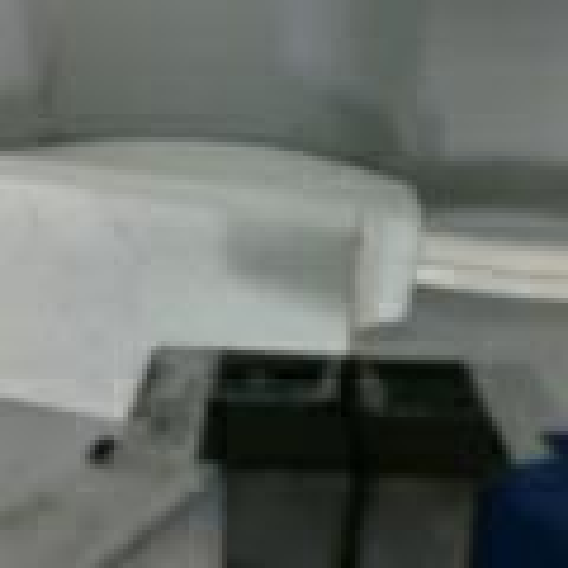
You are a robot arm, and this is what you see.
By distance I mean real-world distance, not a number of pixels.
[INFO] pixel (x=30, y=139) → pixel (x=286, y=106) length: 3 cm.
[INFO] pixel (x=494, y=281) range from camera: 9 cm.
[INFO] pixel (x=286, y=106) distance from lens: 9 cm.
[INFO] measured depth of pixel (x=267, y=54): 9 cm.
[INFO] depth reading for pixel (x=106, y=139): 9 cm.
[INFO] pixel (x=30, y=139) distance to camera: 9 cm.
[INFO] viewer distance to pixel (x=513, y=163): 9 cm.
